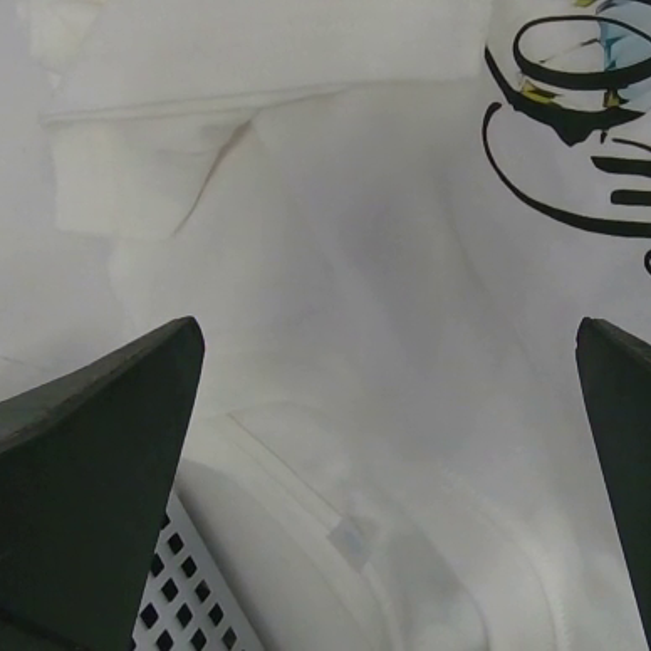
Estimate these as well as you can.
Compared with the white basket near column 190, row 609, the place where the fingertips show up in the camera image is higher.
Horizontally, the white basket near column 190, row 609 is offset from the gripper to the left.
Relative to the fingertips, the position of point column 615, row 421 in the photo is lower.
